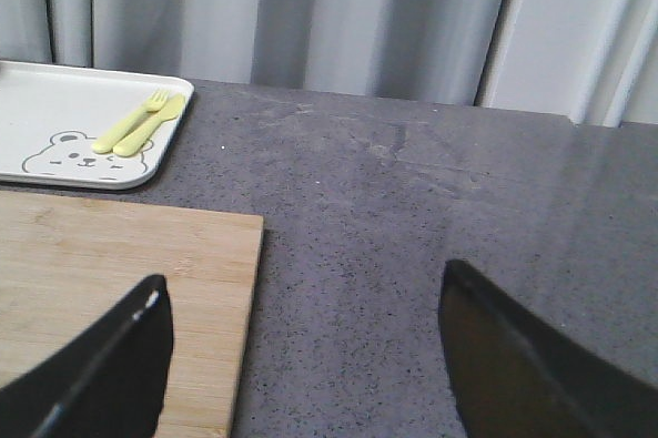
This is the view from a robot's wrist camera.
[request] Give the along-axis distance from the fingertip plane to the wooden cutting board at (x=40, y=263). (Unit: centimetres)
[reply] 23.8
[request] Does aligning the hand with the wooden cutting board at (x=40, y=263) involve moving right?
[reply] no
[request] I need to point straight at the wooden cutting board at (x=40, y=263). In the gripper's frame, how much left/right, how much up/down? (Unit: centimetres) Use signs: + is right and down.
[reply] [-18.7, 13.4]
